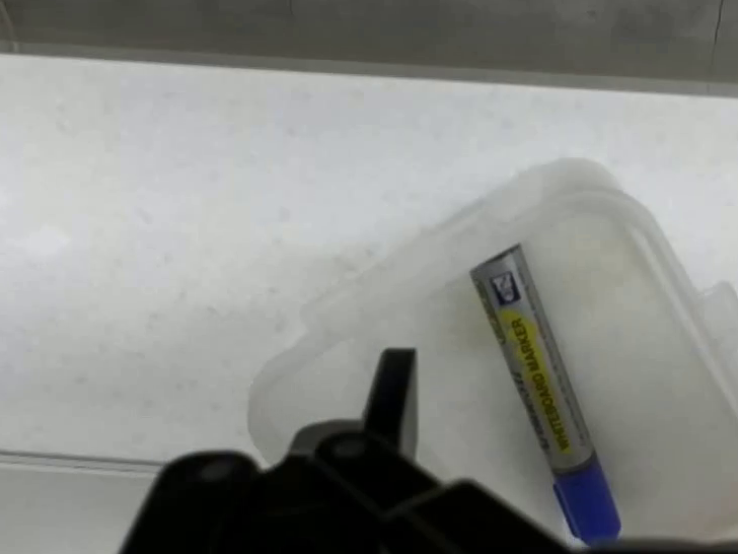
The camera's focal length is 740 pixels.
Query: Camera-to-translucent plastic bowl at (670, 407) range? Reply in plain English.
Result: Along the camera's viewing axis, the translucent plastic bowl at (670, 407) is 26.1 cm out.
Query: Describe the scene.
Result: A whiteboard marker with a blue cap lies in a translucent plastic container on a white surface. Part of a black gripper shows at the bottom of the view, and a grey area runs along the top.
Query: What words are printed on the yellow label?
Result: WHITEBOARD MARKER
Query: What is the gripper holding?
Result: Nothing that can be seen
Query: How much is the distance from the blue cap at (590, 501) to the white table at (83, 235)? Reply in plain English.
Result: The segment joining the blue cap at (590, 501) and the white table at (83, 235) has a length of 20.5 cm.
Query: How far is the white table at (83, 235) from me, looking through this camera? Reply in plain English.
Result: In this image, the depth of the white table at (83, 235) is roughly 28.4 cm.
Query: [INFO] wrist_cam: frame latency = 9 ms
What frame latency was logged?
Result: The logged frame latency was 9 ms.
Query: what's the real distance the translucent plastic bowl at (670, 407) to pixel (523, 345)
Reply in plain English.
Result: A straight line from the translucent plastic bowl at (670, 407) to pixel (523, 345) would be 6.9 cm long.
